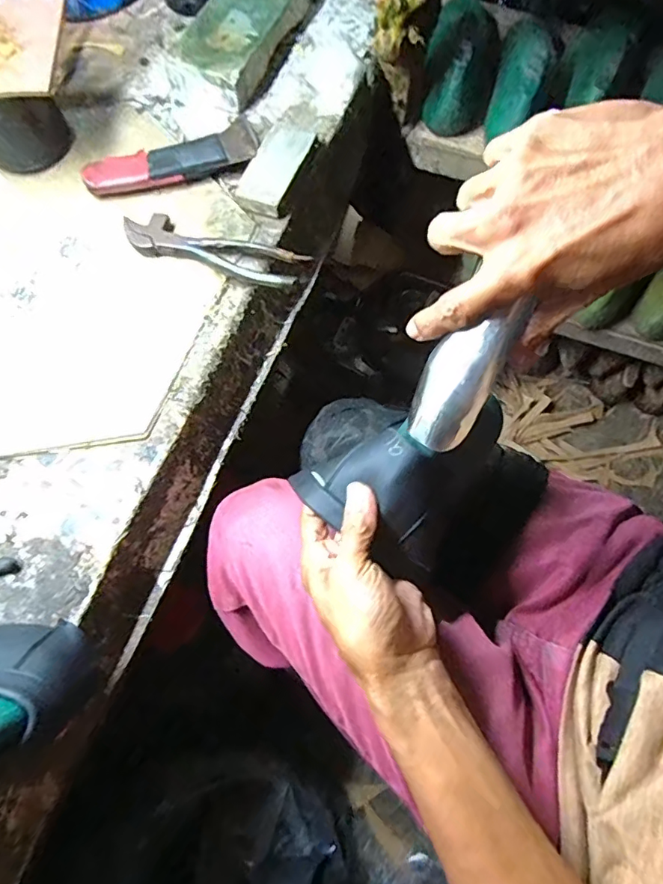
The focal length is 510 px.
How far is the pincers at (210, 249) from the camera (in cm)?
49.9
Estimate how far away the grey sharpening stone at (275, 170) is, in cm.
53.5
